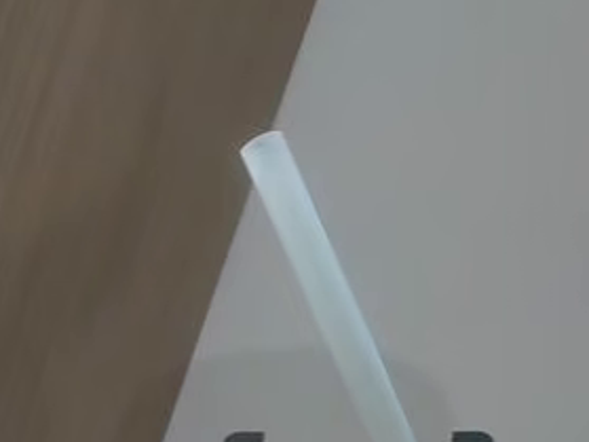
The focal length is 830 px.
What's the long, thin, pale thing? A whitish rod or tube
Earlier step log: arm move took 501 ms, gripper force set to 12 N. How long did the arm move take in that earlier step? The arm move took 501 ms.
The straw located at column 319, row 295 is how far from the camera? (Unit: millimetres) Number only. 149
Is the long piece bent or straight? It's straight.
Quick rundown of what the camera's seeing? A pale, translucent-looking rod lies over a plain grey-white surface next to a brown wood-look area, with two dark tips at the bottom edge.
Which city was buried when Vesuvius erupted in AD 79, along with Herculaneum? Pompeii was buried in that eruption.
